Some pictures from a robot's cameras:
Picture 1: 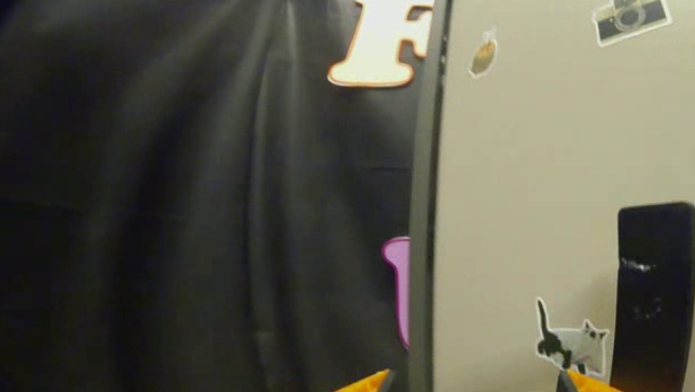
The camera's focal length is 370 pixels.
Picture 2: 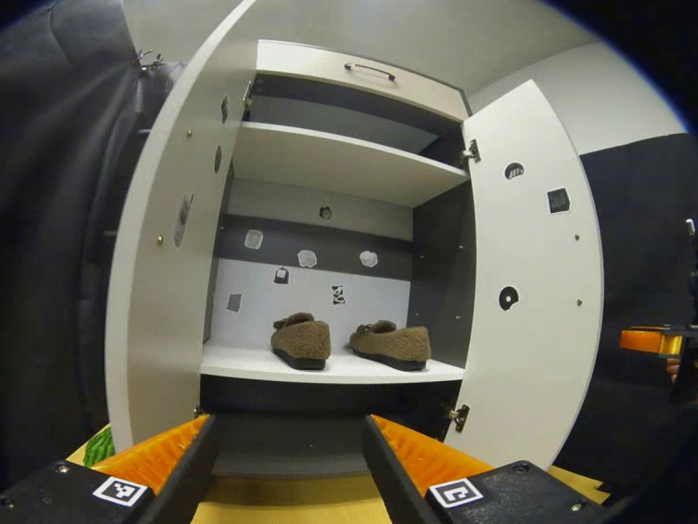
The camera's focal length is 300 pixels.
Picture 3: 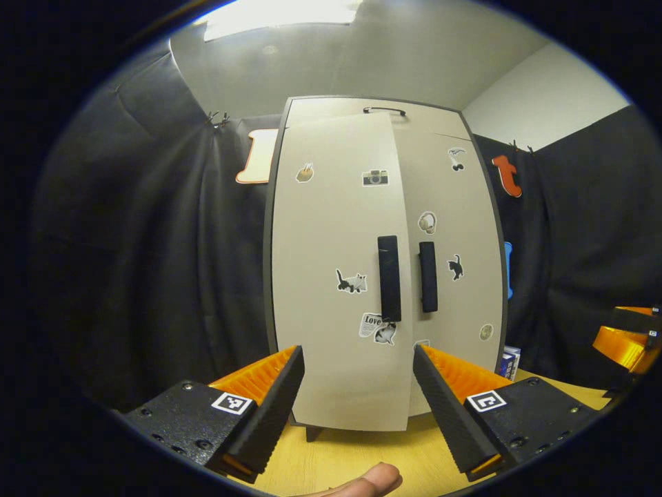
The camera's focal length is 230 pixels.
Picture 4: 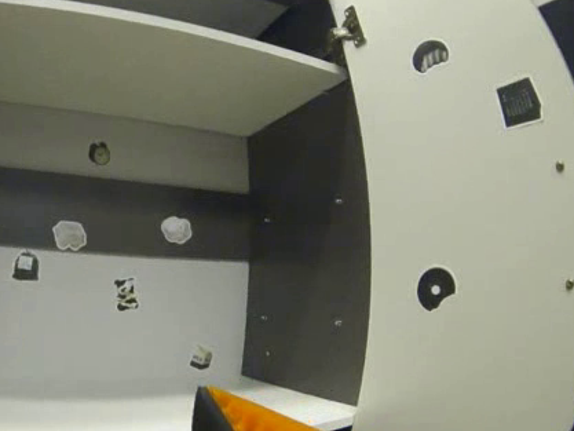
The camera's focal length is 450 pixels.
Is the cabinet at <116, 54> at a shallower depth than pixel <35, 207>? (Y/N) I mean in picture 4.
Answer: Y.
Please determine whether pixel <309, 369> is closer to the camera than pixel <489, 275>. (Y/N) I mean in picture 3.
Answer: Y.
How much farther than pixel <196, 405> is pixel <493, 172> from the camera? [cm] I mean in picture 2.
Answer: Approximately 17.7 cm.
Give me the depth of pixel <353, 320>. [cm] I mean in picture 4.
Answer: Approximately 47.6 cm.
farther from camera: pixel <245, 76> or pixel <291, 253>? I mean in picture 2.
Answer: Pixel <291, 253>.
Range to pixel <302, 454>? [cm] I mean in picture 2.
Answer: Approximately 39.6 cm.
